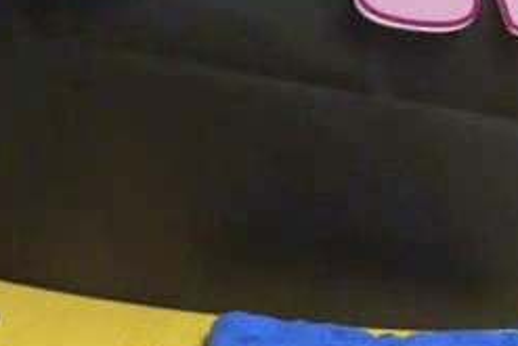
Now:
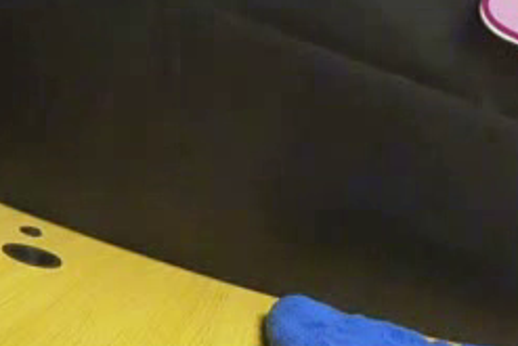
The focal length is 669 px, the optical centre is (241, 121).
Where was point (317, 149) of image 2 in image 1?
[224, 165]
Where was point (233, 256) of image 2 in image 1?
[167, 283]
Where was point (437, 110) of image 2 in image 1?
[333, 107]
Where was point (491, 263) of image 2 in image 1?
[424, 247]
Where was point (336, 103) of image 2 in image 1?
[232, 117]
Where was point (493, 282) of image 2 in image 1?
[431, 265]
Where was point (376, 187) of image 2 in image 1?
[290, 192]
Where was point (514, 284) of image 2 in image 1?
[453, 263]
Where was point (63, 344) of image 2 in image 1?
out of view
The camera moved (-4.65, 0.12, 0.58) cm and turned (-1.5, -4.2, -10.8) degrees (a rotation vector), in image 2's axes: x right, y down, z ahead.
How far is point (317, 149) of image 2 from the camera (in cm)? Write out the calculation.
In image 1: (224, 165)
Lens distortion: too large to triangulate
Depth: about 59.7 cm
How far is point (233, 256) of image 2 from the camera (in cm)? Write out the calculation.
In image 1: (167, 283)
Lens distortion: too large to triangulate
Depth: about 62.9 cm
